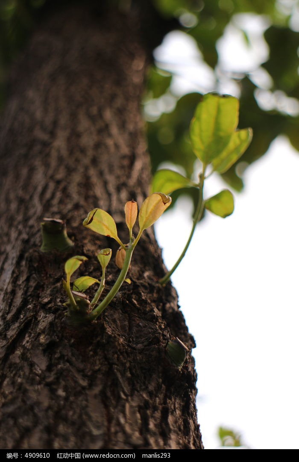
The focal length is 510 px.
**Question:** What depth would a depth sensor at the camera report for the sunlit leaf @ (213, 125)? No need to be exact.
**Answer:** 16 inches.

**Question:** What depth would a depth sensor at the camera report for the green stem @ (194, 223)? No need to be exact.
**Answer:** 15 inches.

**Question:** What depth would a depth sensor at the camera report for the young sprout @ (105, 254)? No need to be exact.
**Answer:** 12 inches.

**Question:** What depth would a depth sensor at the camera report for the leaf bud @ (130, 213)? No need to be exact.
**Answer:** 13 inches.

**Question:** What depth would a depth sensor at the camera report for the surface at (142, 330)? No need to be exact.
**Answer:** 14 inches.

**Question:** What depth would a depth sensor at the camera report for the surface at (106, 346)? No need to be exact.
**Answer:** 13 inches.

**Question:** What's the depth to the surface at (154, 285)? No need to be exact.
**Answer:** 15 inches.

